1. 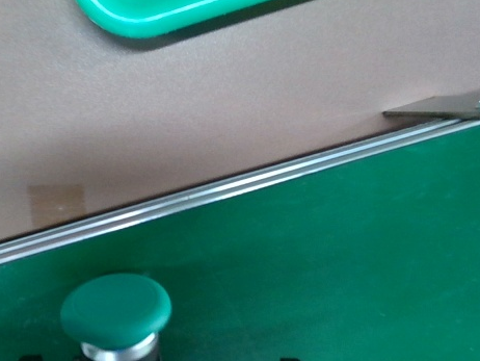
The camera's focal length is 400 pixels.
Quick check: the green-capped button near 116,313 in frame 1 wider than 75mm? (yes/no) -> no
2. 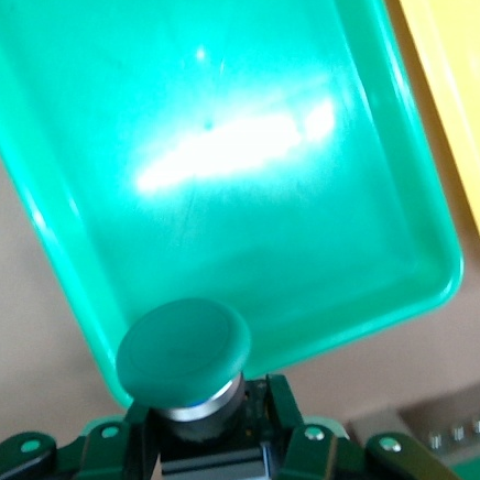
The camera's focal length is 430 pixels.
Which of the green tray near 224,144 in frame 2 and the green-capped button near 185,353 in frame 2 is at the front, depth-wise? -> the green-capped button
